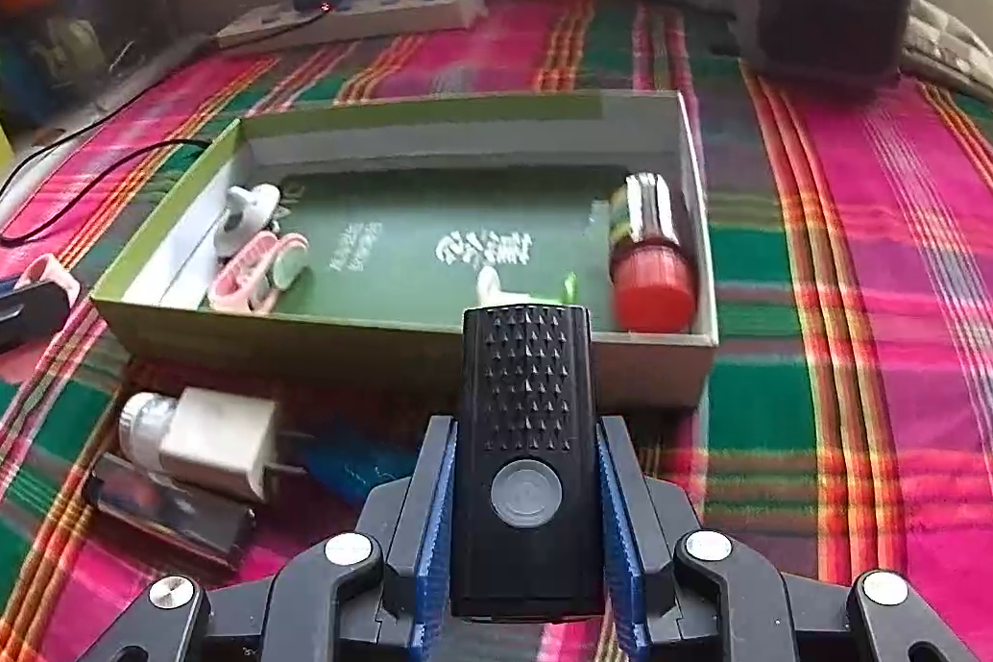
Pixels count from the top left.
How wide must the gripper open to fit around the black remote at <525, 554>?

1.1 in

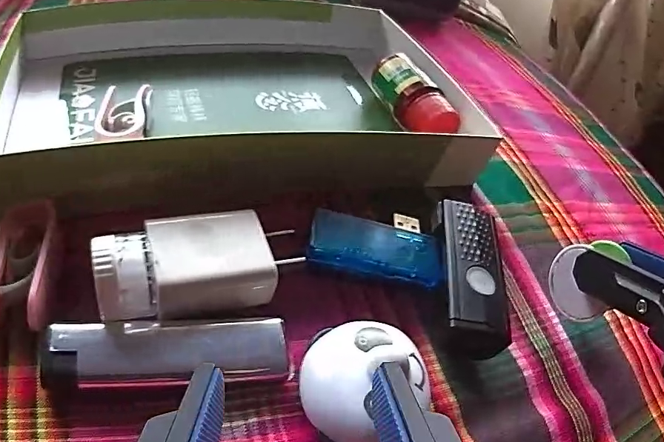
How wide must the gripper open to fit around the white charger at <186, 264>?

1.3 in

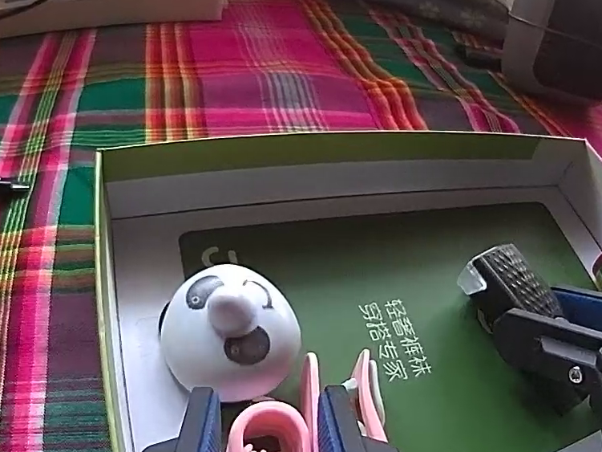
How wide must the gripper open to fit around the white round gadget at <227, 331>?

1.7 in

